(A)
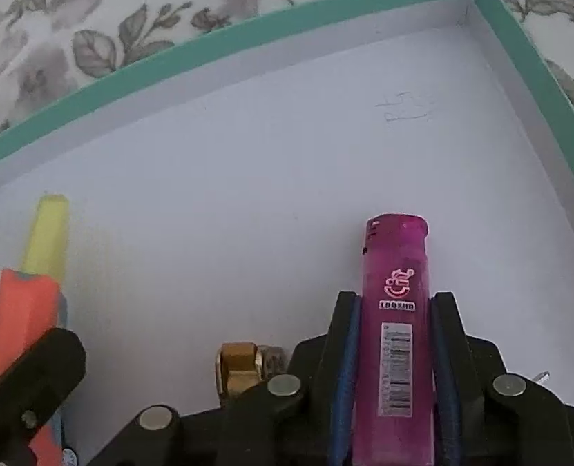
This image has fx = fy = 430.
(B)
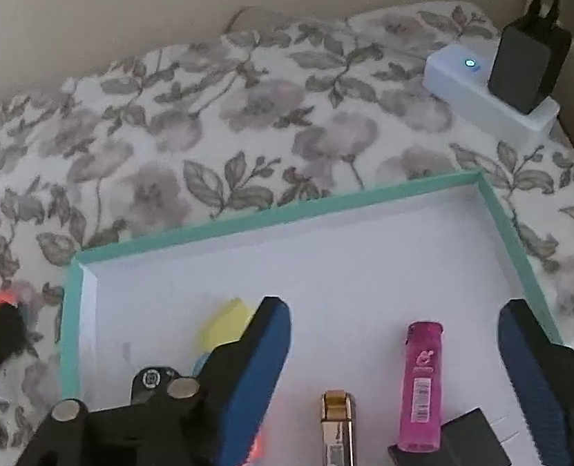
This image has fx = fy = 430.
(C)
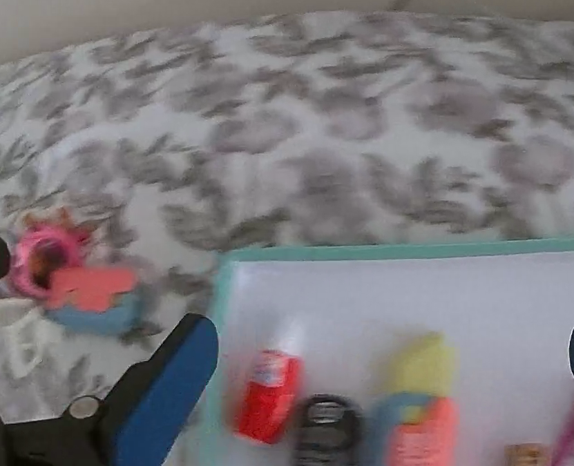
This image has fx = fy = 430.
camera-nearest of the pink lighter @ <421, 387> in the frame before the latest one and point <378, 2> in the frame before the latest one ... pink lighter @ <421, 387> in the frame before the latest one
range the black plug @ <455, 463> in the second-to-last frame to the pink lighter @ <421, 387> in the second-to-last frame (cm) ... 4.4
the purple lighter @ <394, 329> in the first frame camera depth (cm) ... 11.1
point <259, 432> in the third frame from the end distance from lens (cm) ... 7.3
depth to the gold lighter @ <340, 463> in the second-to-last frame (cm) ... 19.3
